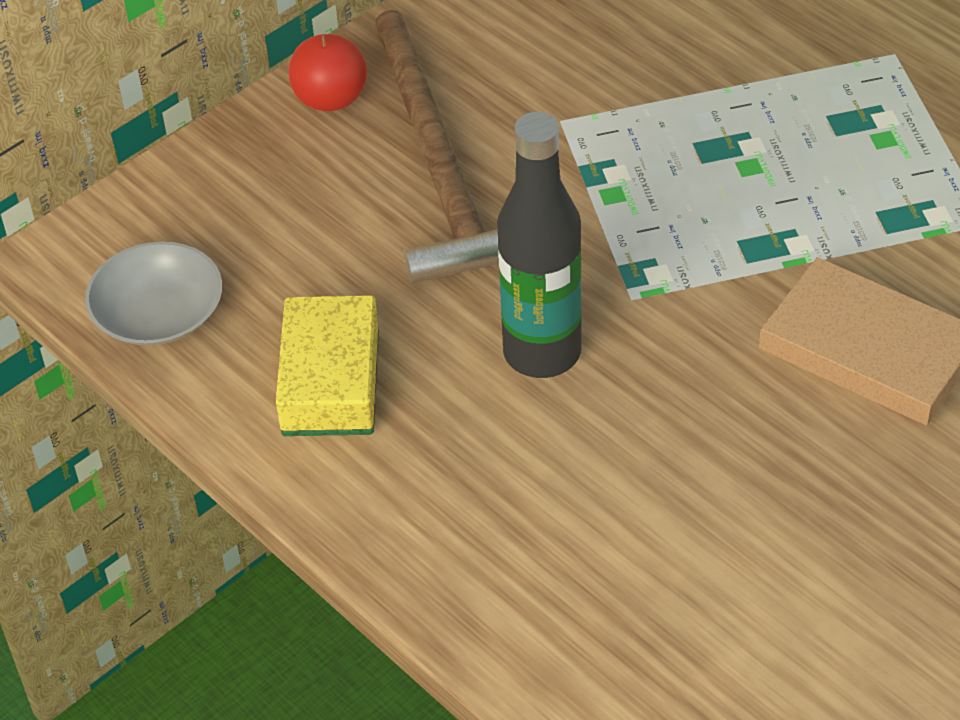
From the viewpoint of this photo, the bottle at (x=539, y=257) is 154 centimetres away.
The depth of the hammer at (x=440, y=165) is 176 centimetres.
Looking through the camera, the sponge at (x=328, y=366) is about 161 centimetres away.
